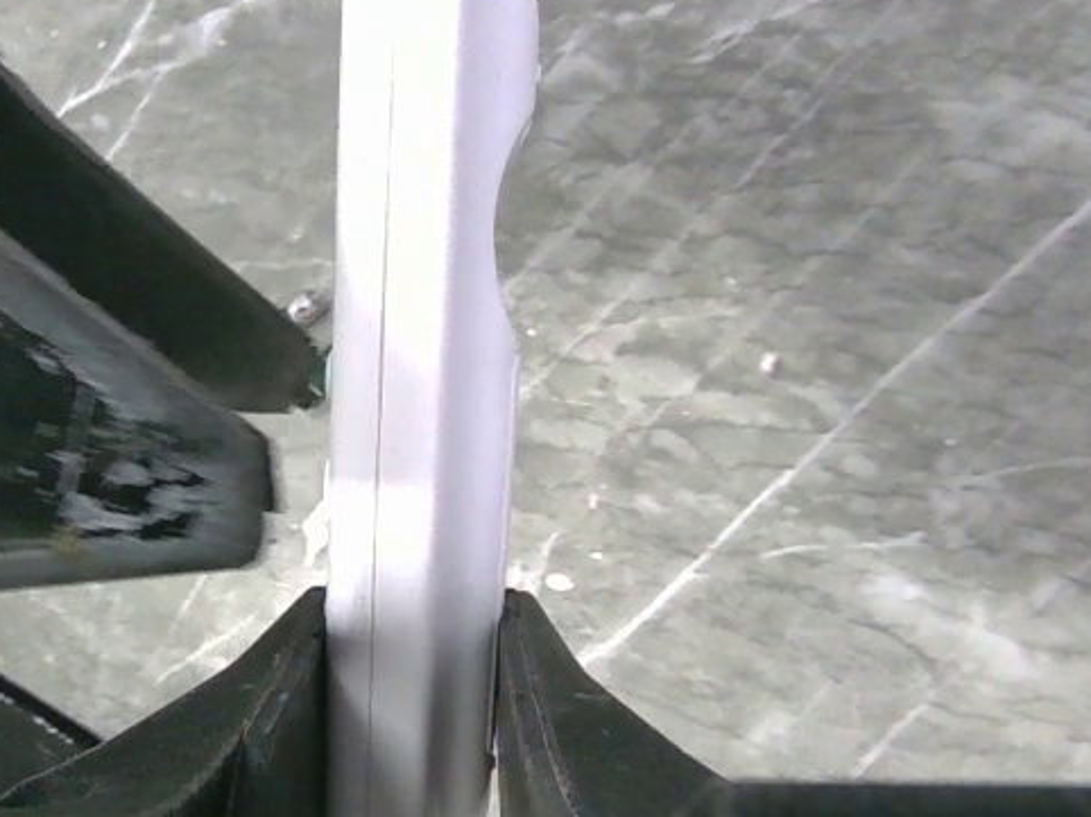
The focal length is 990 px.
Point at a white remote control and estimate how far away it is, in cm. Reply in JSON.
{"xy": [442, 10], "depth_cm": 10.3}
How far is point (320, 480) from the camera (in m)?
0.347
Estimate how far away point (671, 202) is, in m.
0.306
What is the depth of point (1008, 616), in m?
0.280
